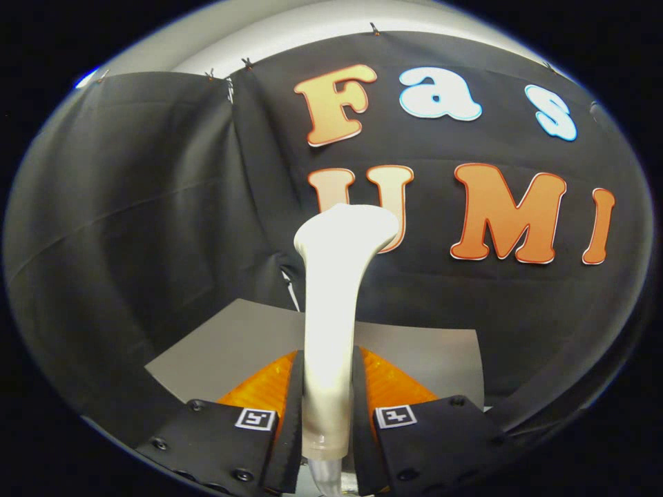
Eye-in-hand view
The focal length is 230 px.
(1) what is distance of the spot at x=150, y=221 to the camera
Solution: about 49.8 cm
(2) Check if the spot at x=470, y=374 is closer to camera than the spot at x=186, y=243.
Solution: yep
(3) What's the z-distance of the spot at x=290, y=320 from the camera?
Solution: about 44.1 cm
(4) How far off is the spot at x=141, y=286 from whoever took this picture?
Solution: about 45.7 cm
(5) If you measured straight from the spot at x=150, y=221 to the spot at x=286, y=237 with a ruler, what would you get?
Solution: about 55.2 cm
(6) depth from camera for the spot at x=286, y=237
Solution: about 93.5 cm
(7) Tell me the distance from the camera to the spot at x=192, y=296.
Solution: about 62.9 cm
